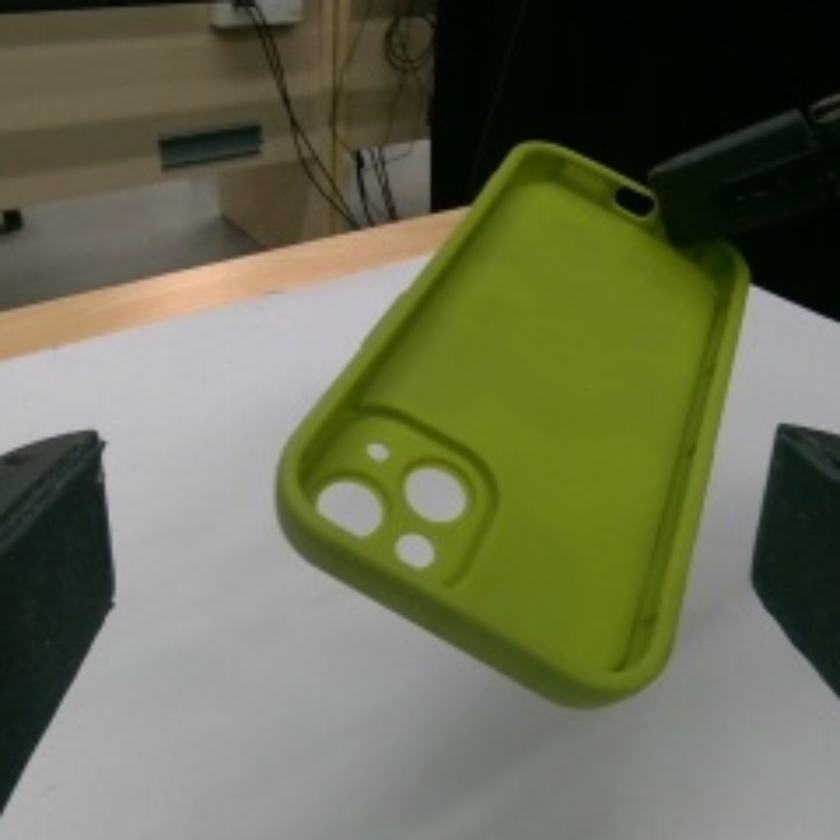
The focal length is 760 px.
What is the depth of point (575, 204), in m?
0.221
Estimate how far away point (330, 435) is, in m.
0.150
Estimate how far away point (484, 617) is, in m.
0.129
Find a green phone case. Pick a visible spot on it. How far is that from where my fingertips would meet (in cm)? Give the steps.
Where the fingertips would meet: pixel (420, 469), depth ≈ 11.4 cm
Green phone case: pixel (498, 453), depth ≈ 16.0 cm
Forward = object depth − fingertip depth = 16.0 − 11.4 = 4.6 cm
Right of the fingertips ≈ 2.1 cm
Down from the fingertips ≈ 0.0 cm
Straight-line distance = √(forward² + right² + down²) = √(4.6² + 2.1² + 0.0²) = 5.1 cm
